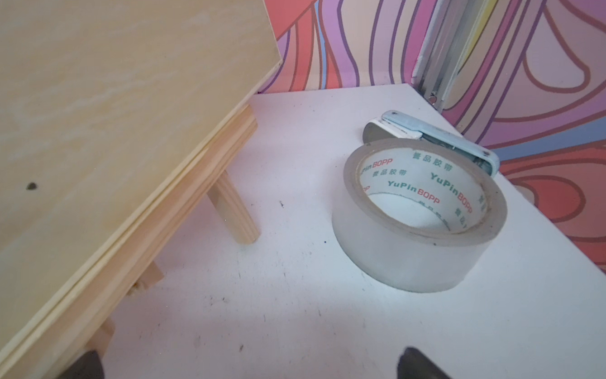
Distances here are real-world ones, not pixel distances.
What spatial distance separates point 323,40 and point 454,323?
0.34 m

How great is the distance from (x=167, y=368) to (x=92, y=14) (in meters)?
0.16

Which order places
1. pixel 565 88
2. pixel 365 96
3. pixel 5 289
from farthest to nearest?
1. pixel 365 96
2. pixel 565 88
3. pixel 5 289

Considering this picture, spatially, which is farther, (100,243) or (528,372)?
(528,372)

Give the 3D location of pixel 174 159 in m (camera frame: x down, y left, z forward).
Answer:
(-0.013, 0.062, 0.137)

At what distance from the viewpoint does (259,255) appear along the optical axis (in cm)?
21.8

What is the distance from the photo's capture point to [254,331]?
0.18 m

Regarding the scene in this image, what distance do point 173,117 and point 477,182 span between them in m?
0.20

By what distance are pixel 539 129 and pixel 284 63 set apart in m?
0.28

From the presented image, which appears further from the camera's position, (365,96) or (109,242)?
(365,96)

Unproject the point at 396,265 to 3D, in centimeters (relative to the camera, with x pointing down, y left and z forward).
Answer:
(4.4, -5.6, 20.1)

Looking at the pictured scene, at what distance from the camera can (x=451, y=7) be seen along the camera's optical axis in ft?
1.33

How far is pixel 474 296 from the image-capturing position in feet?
0.71

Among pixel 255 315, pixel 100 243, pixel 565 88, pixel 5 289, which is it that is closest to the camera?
pixel 5 289

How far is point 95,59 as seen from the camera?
103mm

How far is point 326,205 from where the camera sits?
26.1 cm

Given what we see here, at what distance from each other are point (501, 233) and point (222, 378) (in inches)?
8.90

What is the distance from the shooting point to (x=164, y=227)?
4.98 inches

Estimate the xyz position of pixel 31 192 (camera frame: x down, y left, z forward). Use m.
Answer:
(0.001, 0.086, 0.083)

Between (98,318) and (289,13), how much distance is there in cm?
37.5

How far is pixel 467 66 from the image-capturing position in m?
0.42

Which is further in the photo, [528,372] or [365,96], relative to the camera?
[365,96]

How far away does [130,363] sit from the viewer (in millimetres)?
157
